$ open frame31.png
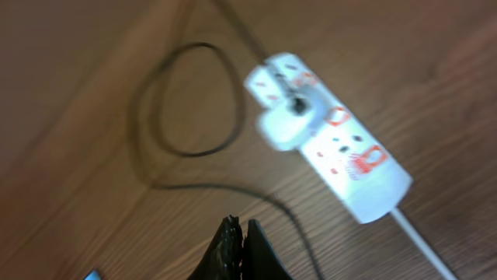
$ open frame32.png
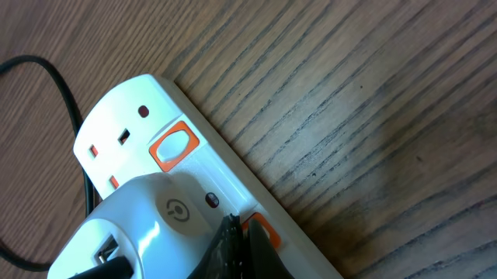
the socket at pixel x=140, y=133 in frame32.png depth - 12.1cm
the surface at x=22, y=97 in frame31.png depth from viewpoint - 43.6cm
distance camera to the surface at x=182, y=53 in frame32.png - 13.9cm
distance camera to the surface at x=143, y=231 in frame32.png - 7.8cm
